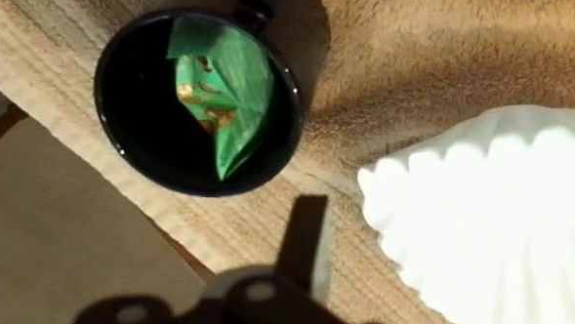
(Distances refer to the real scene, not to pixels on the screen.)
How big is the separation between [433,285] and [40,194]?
1237mm

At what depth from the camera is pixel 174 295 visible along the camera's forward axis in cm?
154.3

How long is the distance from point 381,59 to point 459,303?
0.441ft

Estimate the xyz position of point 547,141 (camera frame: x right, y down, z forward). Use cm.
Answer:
(10.7, -0.8, 28.4)

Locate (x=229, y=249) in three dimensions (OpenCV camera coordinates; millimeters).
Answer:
(-34, 53, 442)

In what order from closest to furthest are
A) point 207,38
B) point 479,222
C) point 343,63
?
point 207,38 < point 479,222 < point 343,63

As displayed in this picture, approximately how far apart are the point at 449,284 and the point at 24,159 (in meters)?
1.219

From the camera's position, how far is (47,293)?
1.608 meters

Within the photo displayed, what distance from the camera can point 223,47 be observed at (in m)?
0.299

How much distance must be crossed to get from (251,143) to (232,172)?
0.015 meters

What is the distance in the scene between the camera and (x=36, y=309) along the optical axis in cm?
164.2

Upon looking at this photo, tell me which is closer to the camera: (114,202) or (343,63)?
(343,63)

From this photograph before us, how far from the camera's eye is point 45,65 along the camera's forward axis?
40.5 cm

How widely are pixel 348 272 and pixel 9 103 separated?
108.7cm

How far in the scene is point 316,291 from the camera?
0.135m

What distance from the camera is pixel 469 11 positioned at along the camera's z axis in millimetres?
339

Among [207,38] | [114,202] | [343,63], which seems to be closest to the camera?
[207,38]

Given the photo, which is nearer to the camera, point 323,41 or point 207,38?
point 207,38

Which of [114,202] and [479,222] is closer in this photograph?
[479,222]

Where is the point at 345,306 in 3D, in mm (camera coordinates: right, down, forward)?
(36, 90, 446)

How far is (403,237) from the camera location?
13.54 inches

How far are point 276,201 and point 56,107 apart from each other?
0.132 m

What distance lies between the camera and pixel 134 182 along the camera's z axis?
434mm
